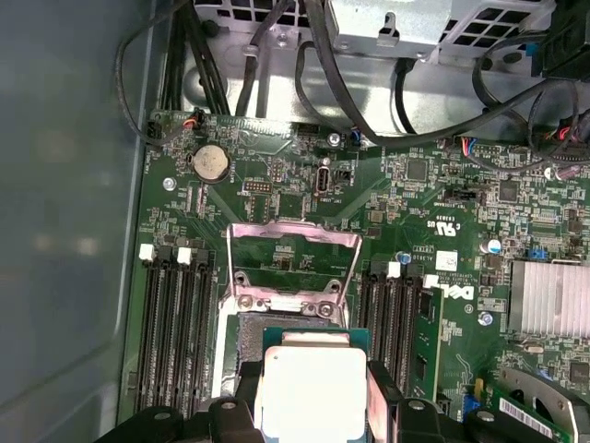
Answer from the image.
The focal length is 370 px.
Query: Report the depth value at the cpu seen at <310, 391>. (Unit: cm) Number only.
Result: 14.8
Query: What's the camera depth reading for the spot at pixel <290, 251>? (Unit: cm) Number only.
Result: 21.6
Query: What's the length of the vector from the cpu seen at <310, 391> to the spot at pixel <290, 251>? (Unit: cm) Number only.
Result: 8.6
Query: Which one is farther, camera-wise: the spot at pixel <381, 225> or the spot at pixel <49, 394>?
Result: spot at pixel <381, 225>
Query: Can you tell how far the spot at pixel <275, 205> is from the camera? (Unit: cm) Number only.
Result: 21.7
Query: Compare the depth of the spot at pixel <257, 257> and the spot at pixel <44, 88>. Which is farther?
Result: spot at pixel <257, 257>
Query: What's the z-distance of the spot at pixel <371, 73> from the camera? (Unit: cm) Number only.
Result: 23.7
